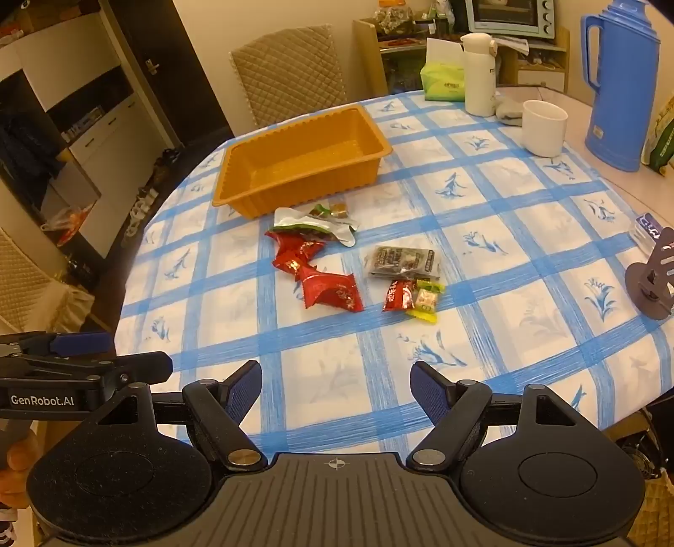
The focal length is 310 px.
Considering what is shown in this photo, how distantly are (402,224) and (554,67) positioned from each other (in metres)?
1.33

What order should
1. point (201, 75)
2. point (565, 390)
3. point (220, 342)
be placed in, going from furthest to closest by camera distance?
point (201, 75)
point (220, 342)
point (565, 390)

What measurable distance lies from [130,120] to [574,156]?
3177 mm

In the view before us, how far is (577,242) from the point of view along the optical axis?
322mm

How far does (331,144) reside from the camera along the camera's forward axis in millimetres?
569

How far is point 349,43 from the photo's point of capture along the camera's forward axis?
3.716 feet

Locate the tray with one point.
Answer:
(303, 164)

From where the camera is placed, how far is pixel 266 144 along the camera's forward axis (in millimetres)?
556

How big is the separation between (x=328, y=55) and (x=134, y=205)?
2.03m

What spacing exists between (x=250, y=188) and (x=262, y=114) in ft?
2.89

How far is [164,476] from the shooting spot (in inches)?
1.82

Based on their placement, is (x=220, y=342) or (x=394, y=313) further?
(x=220, y=342)

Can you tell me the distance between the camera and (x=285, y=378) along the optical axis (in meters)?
0.32

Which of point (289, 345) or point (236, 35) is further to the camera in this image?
point (236, 35)

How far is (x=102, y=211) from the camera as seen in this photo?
1.83 meters

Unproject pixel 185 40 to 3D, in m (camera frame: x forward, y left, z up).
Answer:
(2.003, 1.423, 2.372)

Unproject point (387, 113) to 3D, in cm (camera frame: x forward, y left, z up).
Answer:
(62.1, -11.4, 39.9)

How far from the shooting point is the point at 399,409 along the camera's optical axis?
10.81 inches
